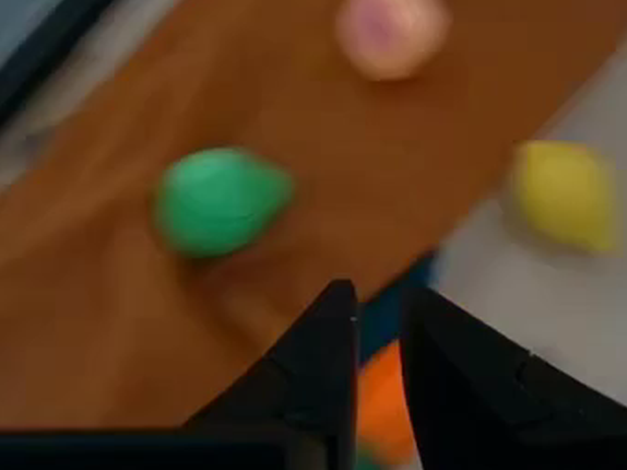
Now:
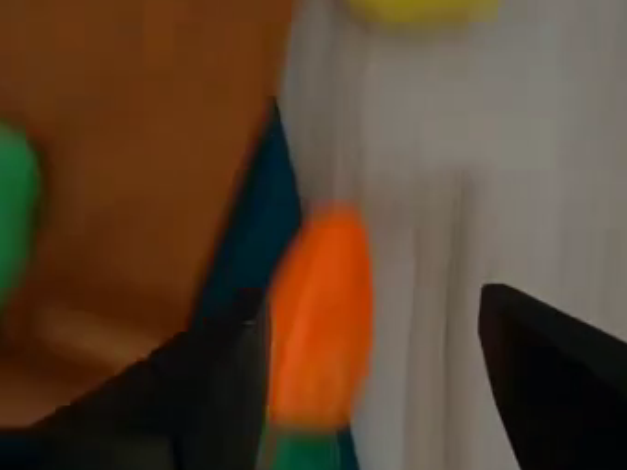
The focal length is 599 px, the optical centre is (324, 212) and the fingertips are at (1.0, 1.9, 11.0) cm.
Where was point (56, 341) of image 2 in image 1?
[231, 308]
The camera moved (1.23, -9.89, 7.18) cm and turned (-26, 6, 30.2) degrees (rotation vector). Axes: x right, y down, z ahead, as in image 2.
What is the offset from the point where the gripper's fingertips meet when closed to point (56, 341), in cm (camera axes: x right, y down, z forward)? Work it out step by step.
Match in image 1: (231, 308)
Lens distortion: small
Corrected for the turn = (231, 308) rotated by (26, -6, -30.2) degrees = (157, 95)
Parallax in y = 95 − 341 = -246 px
Pixels from centre = 95 − 212 = -117 px
Depth = (focal length × move down − pixels from centre × move ahead) ÷ parallax = (599 × (-9.89) − (-117) × 7.18) ÷ (-246) = (-5924.11 − (-840.06)) ÷ (-246) = -5084.05 ÷ (-246) = 20.7 cm
Right of the camera = (x − centre x) × depth ÷ focal length = (56 − 324) × 20.7 ÷ 599 = -9.3 cm
Down from the camera = (y − centre y) × depth ÷ focal length = (341 − 212) × 20.7 ÷ 599 = 4.5 cm
Offset = (right, down, depth) − fingertips = (-9.3, 4.5, 20.7) − (1.0, 1.9, 11.0) = (-10.3, 2.6, 9.7) cm
Between the fingers? no
